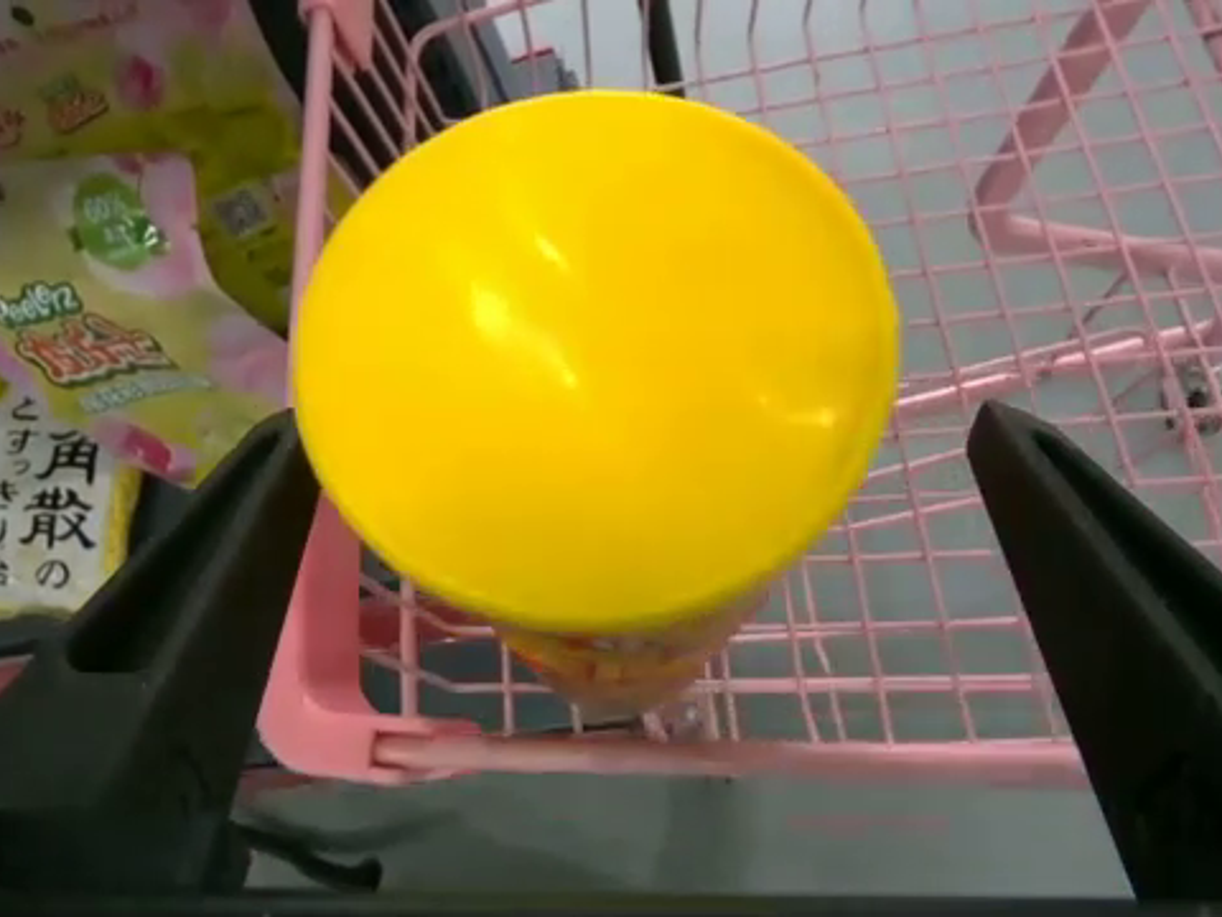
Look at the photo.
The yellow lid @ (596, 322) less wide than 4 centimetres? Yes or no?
No

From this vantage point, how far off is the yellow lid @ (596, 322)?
Roughly 3.4 inches.

